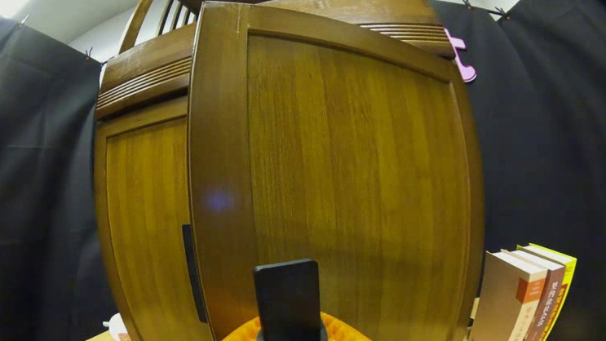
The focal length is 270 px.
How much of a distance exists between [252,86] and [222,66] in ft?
0.083

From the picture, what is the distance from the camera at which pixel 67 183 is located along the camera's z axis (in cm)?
83.4

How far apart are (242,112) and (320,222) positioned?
0.309ft

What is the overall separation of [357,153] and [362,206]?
0.043 m

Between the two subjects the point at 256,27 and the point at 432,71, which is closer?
the point at 256,27

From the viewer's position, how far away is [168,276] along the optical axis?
319mm

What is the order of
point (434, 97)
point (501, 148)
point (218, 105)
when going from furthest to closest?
point (501, 148), point (434, 97), point (218, 105)

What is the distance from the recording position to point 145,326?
12.96 inches

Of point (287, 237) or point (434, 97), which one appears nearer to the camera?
point (287, 237)

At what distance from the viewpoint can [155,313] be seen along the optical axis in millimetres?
324

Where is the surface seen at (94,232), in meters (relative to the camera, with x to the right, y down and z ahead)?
(-0.957, 0.295, 0.879)

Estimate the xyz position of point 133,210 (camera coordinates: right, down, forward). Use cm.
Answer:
(-26.4, 6.4, 34.0)

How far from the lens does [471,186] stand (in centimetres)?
23.8

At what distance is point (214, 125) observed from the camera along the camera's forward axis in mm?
146

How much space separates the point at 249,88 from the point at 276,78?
0.021 metres

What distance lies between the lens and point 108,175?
0.358 metres

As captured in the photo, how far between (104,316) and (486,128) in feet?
5.872

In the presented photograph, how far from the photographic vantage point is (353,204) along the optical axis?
180mm

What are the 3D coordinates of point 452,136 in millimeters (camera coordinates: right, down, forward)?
(152, -43, 233)

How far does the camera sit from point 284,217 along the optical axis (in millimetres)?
159

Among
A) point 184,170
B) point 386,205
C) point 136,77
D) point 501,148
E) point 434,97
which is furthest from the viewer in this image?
point 501,148

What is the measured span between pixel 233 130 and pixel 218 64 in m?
0.054

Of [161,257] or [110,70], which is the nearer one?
[161,257]
